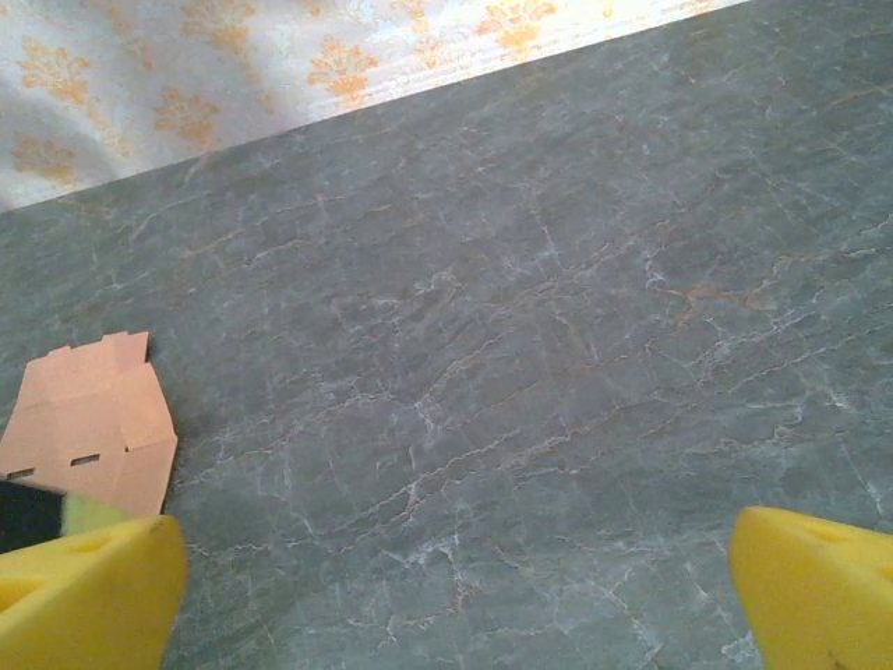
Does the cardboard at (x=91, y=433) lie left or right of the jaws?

left

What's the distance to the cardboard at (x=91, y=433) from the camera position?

approximately 33.2 centimetres

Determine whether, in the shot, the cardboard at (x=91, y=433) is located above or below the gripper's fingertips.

above

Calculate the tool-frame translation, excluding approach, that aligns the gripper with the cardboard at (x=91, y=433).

left 22.2 centimetres / down 13.0 centimetres

